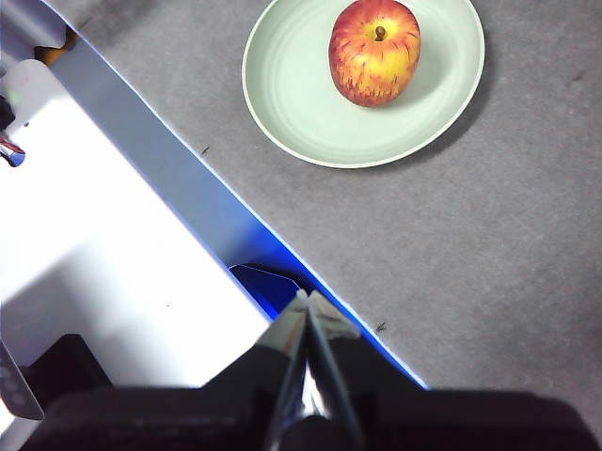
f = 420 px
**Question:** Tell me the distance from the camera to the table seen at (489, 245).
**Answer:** 31.6 cm

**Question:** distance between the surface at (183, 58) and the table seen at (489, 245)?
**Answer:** 32.9 cm

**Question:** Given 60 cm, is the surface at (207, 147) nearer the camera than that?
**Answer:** yes

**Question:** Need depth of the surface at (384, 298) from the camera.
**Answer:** 32.2 cm

